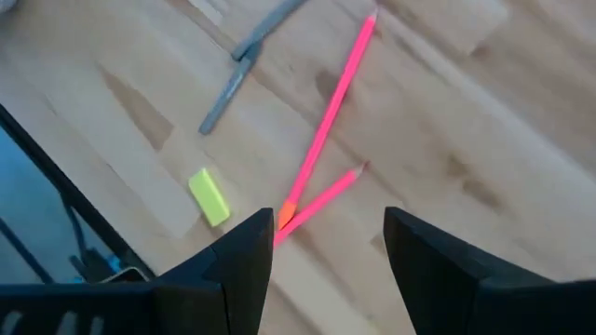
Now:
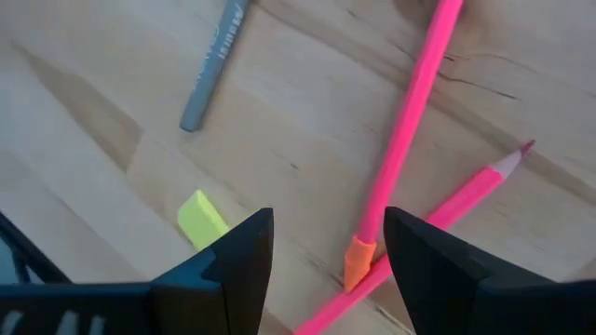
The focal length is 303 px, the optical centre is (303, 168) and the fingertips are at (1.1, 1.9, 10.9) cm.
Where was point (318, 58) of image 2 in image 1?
[278, 106]
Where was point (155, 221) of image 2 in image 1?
[172, 183]
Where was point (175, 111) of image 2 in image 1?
[196, 121]
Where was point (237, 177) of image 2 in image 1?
[227, 162]
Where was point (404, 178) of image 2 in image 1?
[314, 172]
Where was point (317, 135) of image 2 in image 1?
[272, 145]
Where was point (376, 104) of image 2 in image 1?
[303, 134]
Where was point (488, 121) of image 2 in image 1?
[352, 150]
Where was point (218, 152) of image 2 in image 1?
[218, 147]
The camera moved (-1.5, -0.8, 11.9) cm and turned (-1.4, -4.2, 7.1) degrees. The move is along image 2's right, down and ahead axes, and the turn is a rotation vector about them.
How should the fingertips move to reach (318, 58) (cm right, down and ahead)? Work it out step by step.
Match in image 1: (278, 106)
Lens distortion: small
Without the rotation = (278, 106) rotated by (1.4, 4.2, -7.1) degrees = (292, 101)
Shift in y = 101 - 58 = 43 px
Pixels from centre = 101 - 168 = -67 px
Depth = (focal length * move down - pixels from centre * move ahead) / shift = (303 * (-0.8) - (-67) * 11.9) / 43 = (-242.4 - (-797.3)) / 43 = 554.9 / 43 = 12.9 cm
Right of the camera = (x - centre x) * depth / focal length = (318 - 303) * 12.9 / 303 = 0.6 cm
Down from the camera = (y - centre y) * depth / focal length = (58 - 168) * 12.9 / 303 = -4.7 cm
Offset = (right, down, depth) - fingertips = (0.6, -4.7, 12.9) - (1.1, 1.9, 10.9) = (-0.5, -6.6, 2.0) cm
Between the fingers? no
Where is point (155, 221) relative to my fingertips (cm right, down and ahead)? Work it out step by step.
Match in image 1: (172, 183)
Lens distortion: small
Without the rotation = (172, 183) rotated by (1.4, 4.2, -7.1) degrees = (200, 190)
Shift in x = 200 - 155 = 45 px
Pixels from centre = 200 - 303 = -103 px
Depth = (focal length * move right - pixels from centre * move ahead) / shift = (303 * (-1.5) - (-103) * 11.9) / 45 = (-454.5 - (-1225.7)) / 45 = 771.2 / 45 = 17.1 cm
Right of the camera = (x - centre x) * depth / focal length = (155 - 303) * 17.1 / 303 = -8.4 cm
Down from the camera = (y - centre y) * depth / focal length = (221 - 168) * 17.1 / 303 = 3.0 cm
Offset = (right, down, depth) - fingertips = (-8.4, 3.0, 17.1) - (1.1, 1.9, 10.9) = (-9.5, 1.1, 6.2) cm
Between the fingers? no
